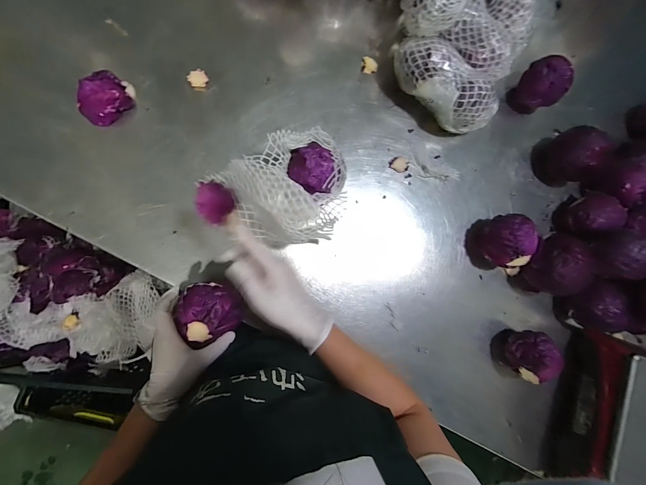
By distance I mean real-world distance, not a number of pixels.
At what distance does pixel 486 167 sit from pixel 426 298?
0.278m

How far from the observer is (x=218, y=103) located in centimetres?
48.9

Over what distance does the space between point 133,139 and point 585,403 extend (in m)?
0.908

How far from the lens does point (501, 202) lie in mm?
570

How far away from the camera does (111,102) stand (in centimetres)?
43.6

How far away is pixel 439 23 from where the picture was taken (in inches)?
17.63

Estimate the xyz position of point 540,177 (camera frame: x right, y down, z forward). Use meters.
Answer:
(0.452, -0.135, 0.599)

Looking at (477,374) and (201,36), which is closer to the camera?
(201,36)

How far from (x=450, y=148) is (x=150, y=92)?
53.9 cm

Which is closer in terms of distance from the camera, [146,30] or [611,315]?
[146,30]

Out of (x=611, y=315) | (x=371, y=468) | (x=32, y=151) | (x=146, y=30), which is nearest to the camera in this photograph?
(x=371, y=468)

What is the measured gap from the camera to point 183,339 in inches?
14.66

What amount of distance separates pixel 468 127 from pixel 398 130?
122 mm

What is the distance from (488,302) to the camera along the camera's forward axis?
560 mm

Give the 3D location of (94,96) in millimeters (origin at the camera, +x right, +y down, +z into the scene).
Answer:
(-342, -218, 432)

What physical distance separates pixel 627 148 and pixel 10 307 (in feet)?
4.353

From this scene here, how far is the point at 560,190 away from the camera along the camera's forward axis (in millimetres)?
594

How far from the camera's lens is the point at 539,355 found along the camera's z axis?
481 millimetres

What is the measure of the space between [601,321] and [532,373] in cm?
17.9

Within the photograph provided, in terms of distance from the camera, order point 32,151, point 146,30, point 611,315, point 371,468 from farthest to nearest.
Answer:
point 611,315
point 146,30
point 32,151
point 371,468

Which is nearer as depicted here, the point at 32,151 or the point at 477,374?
the point at 32,151

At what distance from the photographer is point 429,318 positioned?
21.03 inches

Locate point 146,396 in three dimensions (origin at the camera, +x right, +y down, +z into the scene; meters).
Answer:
(-0.215, 0.187, 0.351)
